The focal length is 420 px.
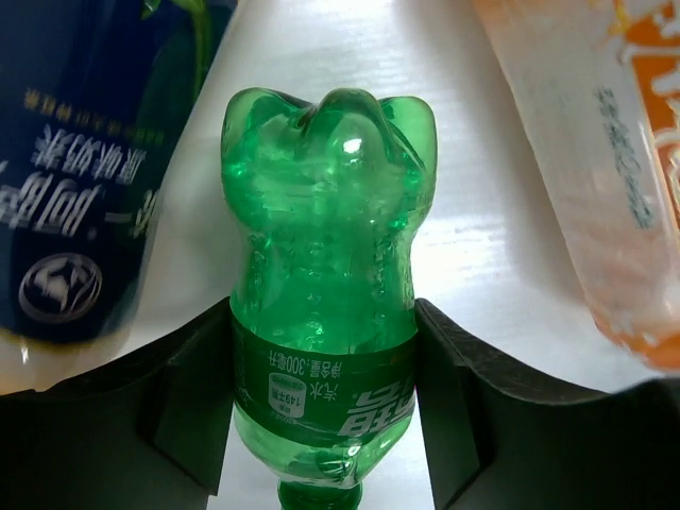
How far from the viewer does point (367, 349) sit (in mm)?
108

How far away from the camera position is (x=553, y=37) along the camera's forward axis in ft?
0.343

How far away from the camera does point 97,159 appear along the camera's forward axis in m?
0.093

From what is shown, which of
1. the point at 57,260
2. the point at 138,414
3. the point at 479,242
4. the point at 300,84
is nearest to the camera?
the point at 138,414

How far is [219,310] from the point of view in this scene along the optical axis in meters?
0.126

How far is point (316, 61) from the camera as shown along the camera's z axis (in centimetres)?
14.0

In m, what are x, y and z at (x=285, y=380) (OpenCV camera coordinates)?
(-0.015, 0.031, 0.109)

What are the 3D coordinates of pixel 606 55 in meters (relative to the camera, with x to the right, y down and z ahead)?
(0.064, -0.050, 0.100)

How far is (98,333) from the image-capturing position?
11.3cm

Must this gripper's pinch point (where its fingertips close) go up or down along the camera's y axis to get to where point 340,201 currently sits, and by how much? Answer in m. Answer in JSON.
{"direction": "up", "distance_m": 0.031}

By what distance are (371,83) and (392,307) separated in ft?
0.266

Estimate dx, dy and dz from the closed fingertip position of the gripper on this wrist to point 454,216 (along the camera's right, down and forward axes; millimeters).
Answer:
(50, -34, 16)

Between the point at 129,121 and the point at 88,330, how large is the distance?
0.056 m

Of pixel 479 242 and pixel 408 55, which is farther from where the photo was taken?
pixel 479 242

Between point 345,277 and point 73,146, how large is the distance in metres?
0.068

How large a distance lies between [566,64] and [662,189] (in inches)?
1.72

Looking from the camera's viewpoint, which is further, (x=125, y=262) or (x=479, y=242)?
(x=479, y=242)

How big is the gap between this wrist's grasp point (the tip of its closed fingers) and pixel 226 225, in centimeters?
4.8

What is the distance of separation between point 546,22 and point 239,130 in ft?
0.267

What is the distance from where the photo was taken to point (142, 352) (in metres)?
0.094

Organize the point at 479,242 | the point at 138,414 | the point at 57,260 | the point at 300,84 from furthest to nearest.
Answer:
the point at 479,242 → the point at 300,84 → the point at 57,260 → the point at 138,414

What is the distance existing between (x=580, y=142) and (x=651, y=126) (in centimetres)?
1.7

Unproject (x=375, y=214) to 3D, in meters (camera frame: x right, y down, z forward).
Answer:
(0.008, -0.012, 0.104)

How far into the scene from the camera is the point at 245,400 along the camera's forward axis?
119mm

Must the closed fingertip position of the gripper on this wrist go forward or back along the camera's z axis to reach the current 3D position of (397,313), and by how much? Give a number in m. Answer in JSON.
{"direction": "back", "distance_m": 0.035}

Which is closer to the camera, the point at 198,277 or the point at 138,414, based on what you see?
the point at 138,414

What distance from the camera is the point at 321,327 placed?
0.106 m
